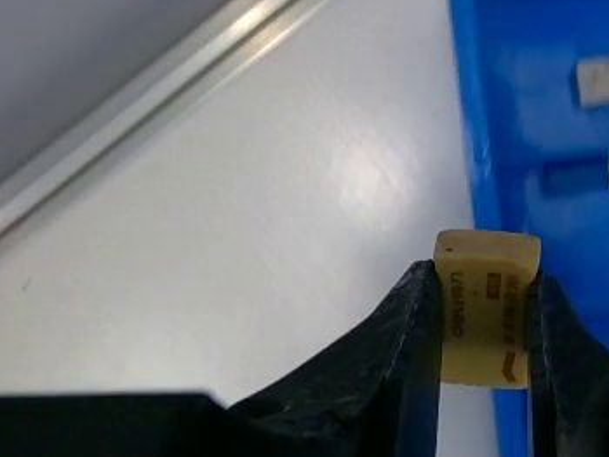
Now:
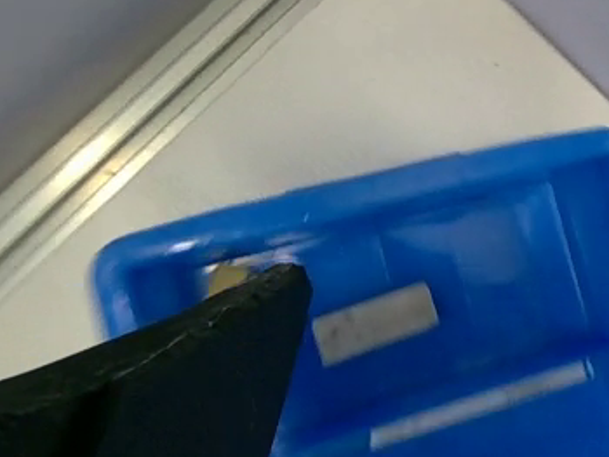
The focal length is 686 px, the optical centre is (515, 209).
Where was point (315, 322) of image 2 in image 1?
[580, 62]
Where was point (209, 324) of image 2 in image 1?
on the gripper
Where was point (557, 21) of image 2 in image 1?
out of view
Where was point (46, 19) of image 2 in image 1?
out of view
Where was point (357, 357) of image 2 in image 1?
out of view
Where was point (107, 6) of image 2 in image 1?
out of view
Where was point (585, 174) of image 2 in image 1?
out of view
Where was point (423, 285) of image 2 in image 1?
out of view
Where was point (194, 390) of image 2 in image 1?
on the gripper
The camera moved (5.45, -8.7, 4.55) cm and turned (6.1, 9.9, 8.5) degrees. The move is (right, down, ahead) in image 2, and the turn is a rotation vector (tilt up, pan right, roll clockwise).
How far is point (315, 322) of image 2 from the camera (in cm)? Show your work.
Same point in image 1: (580, 62)
Lens distortion: small
With the camera's turn undone = (580, 62) rotated by (-6.1, -9.9, -8.5) degrees = (445, 138)
Shift in y = 138 − 322 = -184 px
Pixels from centre = 138 − 209 = -71 px
Depth = (focal length × move down − pixels from centre × move ahead) / shift = (686 × (-8.7) − (-71) × 4.55) / (-184) = (-5968.2 − (-323.05)) / (-184) = -5645.15 / (-184) = 30.7 cm
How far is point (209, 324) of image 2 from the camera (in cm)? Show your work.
Same point in image 1: it moves with the camera, so can't triangulate
Estimated depth ≈ 10.7 cm
